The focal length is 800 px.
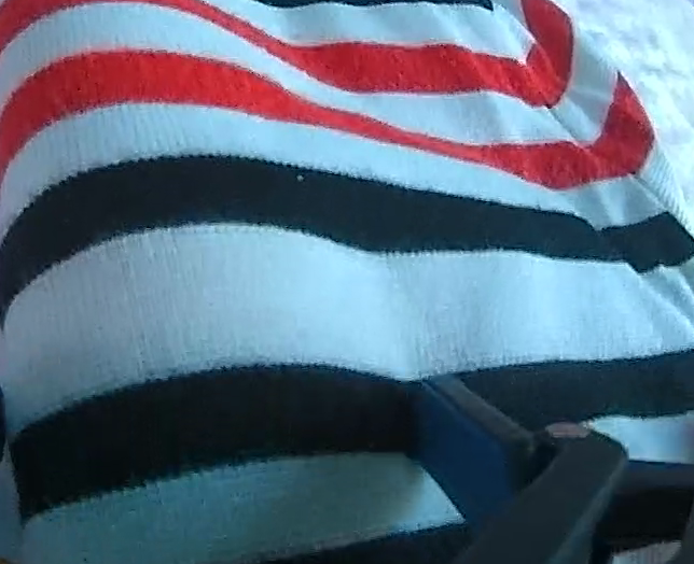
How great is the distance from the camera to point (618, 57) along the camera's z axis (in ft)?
1.254

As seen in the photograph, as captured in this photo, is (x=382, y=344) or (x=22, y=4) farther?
(x=22, y=4)

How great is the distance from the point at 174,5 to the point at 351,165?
5.8 centimetres

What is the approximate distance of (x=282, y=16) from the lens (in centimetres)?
22.3

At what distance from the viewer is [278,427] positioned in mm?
126

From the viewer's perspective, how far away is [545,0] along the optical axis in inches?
11.92

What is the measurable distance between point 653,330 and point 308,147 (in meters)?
0.100

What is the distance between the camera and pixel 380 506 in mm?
131

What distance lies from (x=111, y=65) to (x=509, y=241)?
9.9 centimetres

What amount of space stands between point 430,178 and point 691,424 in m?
0.090

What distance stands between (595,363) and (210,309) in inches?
3.73

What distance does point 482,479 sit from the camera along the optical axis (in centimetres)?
11.7

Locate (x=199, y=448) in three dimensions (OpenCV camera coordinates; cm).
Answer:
(-2.2, 2.6, 12.0)

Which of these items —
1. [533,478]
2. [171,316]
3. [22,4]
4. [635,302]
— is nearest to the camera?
[533,478]

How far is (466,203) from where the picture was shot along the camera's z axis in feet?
0.615

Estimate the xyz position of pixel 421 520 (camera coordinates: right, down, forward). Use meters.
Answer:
(0.014, 0.041, 0.132)

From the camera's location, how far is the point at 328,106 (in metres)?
0.190

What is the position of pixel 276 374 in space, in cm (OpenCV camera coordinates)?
(-1.1, 1.5, 12.9)

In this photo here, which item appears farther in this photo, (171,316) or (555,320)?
(555,320)

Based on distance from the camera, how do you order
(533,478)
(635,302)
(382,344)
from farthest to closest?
1. (635,302)
2. (382,344)
3. (533,478)

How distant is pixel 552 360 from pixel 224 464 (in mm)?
83

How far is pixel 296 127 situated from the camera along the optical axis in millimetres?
168

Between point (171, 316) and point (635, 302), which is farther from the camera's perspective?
point (635, 302)
